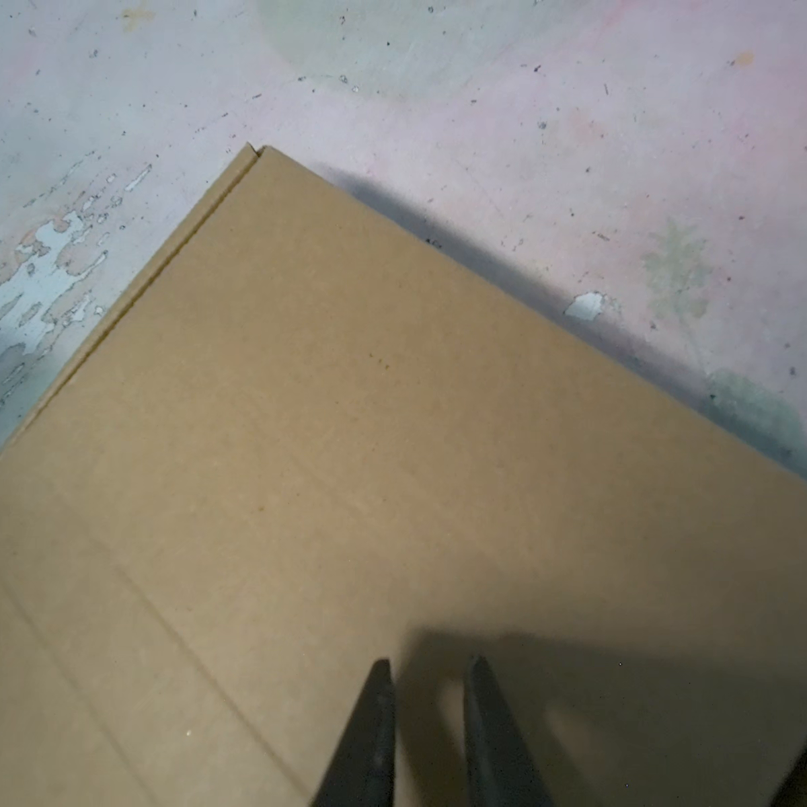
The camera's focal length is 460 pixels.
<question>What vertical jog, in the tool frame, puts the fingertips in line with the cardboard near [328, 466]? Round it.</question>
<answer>Up: 3 cm.</answer>
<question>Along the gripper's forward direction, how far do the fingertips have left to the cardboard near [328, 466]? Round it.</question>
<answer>Approx. 4 cm.</answer>
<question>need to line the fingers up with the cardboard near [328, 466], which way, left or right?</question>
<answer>Left!</answer>
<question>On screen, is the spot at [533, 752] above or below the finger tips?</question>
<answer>Below.</answer>
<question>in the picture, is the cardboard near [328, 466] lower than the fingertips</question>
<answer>No.</answer>
